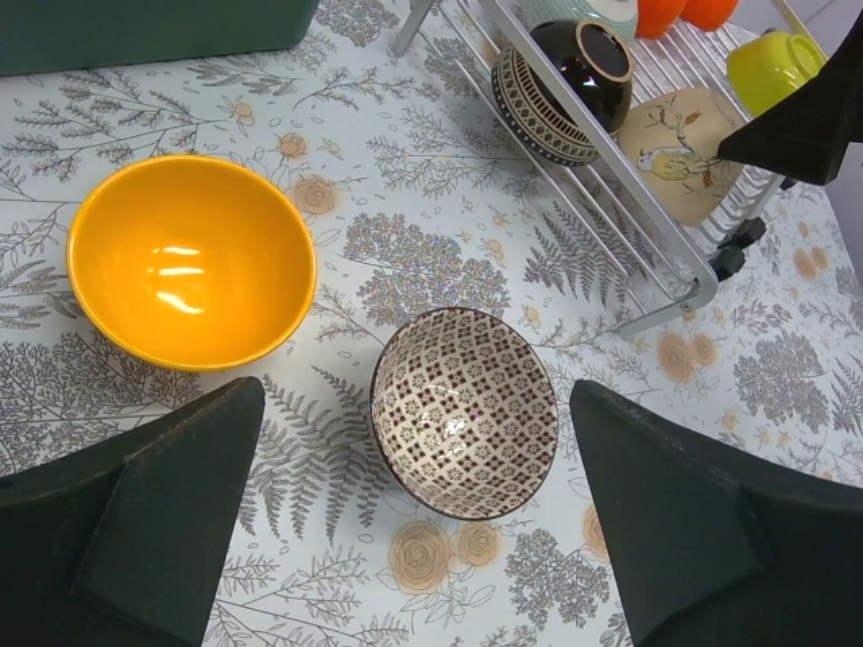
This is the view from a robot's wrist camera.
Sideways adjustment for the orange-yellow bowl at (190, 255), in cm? It comes to 12.4 centimeters to the left.
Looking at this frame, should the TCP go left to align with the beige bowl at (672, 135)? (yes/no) no
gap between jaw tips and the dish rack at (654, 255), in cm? The dish rack at (654, 255) is 41.3 centimeters away.
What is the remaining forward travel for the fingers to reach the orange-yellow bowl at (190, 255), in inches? Something like 5.1 inches.
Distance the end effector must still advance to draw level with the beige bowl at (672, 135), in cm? 28.0 centimeters ahead.
